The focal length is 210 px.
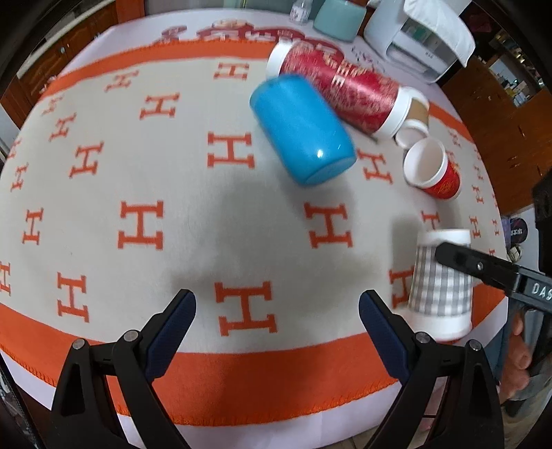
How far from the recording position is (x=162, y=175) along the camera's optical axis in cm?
17.5

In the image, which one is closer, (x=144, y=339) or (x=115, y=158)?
(x=144, y=339)

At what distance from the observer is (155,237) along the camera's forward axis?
161mm

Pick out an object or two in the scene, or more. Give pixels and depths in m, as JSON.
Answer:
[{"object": "red tube", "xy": [355, 90], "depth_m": 0.183}, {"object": "cloth", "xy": [193, 193], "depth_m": 0.178}, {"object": "red cup", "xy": [444, 183], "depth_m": 0.202}]

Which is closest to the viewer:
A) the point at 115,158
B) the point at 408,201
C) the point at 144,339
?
the point at 144,339

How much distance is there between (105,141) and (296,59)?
0.238m

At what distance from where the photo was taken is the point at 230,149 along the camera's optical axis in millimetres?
197

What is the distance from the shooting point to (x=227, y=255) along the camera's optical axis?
172 millimetres

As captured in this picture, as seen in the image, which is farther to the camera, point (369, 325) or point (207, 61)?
point (207, 61)

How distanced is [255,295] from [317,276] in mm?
58

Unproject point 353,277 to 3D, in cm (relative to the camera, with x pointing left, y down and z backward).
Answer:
(-7.6, 4.2, -19.2)

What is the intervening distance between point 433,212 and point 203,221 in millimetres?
301

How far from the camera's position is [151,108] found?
19.0cm

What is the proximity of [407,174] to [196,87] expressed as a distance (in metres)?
0.304

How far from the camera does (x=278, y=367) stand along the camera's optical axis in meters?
0.157

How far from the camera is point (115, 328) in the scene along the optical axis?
0.434ft

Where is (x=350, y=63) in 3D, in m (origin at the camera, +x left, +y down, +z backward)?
(-0.089, -0.199, -0.176)

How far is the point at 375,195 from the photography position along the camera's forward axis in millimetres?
223
